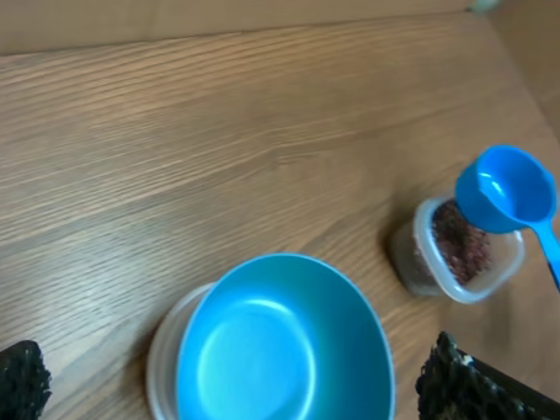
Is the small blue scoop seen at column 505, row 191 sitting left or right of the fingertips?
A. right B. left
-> A
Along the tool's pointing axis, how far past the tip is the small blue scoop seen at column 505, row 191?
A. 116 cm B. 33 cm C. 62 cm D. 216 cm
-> B
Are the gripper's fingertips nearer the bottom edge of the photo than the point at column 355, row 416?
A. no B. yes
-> A
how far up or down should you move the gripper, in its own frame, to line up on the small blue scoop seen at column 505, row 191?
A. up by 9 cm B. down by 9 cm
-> B
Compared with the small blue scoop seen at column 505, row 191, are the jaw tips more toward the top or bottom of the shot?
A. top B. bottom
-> B
